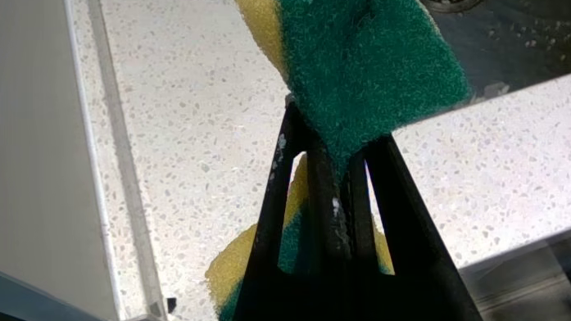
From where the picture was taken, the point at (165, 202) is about 36 cm away.
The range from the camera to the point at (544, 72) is 65 cm.
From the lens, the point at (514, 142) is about 37 cm away.
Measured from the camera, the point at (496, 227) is 34 cm away.
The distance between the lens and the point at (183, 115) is 39 cm.
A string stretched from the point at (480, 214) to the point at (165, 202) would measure 21 cm.
